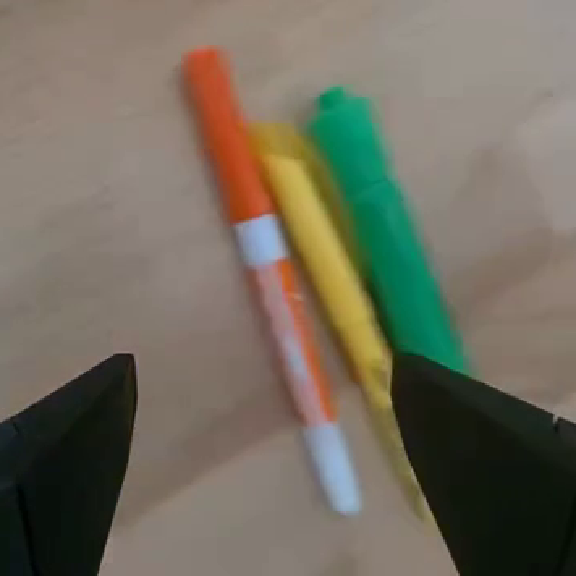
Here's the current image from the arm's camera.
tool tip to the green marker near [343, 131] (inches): 3.0
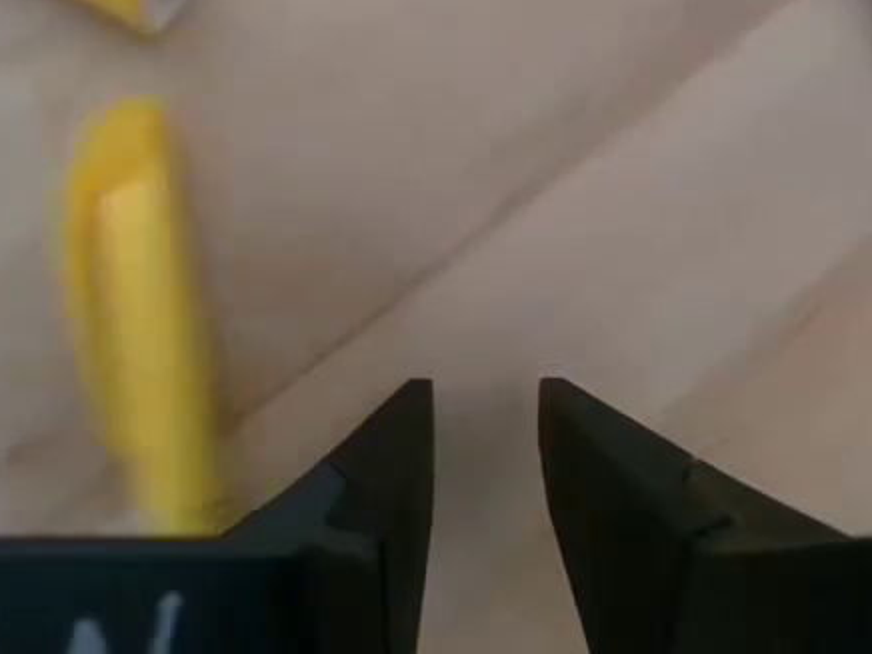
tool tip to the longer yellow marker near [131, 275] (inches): 2.4
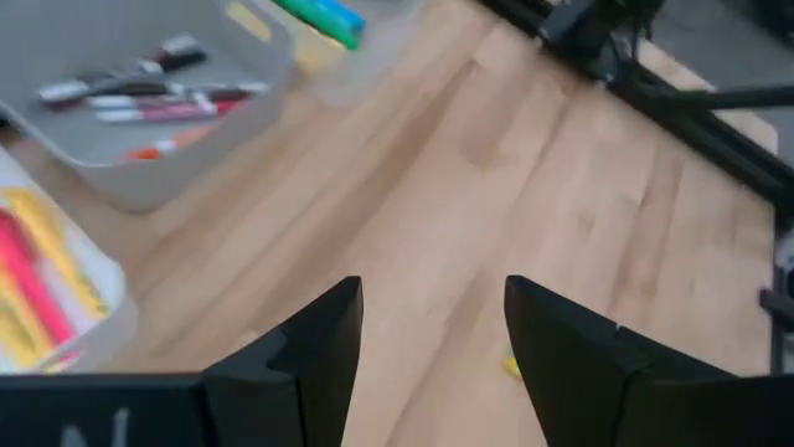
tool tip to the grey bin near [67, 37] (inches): 14.8
